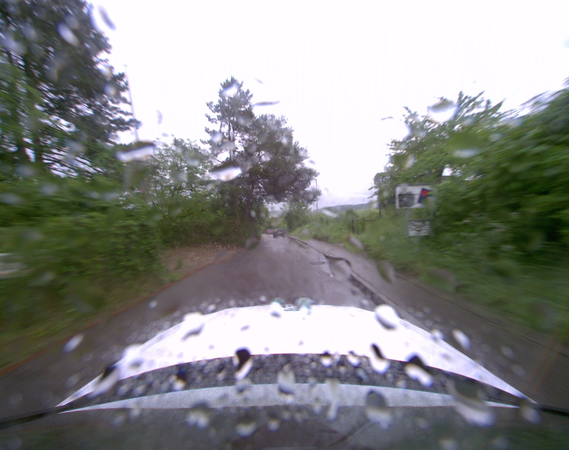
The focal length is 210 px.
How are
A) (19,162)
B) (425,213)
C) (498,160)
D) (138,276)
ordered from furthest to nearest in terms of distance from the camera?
(19,162) > (425,213) > (138,276) > (498,160)

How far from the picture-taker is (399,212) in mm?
11390

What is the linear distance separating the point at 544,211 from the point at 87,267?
26.3 ft

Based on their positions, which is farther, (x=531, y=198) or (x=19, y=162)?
(x=19, y=162)

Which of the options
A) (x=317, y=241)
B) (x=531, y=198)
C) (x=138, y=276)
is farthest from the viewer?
(x=317, y=241)

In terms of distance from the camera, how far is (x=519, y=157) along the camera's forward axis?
4450mm

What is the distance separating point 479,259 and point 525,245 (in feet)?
4.57

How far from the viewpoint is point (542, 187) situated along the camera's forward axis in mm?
4098

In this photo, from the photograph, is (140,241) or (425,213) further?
(425,213)

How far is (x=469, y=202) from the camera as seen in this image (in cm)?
520

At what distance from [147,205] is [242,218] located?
14.7 meters

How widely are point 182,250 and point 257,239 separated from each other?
1396cm

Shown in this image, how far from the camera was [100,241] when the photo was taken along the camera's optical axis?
3959 millimetres

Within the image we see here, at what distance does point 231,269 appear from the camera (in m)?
7.52

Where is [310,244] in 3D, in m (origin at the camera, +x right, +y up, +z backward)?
(1.84, -1.68, -17.77)

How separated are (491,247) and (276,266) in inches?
231

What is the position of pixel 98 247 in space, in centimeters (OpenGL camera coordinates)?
(-358, -45, -402)

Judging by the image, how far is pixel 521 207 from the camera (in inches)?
146

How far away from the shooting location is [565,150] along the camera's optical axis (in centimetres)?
357

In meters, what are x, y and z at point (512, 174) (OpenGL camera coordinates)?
(4.33, 0.94, -4.11)

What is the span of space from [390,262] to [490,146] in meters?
3.75

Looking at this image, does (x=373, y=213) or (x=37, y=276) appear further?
(x=373, y=213)

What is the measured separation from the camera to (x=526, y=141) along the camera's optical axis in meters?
4.50
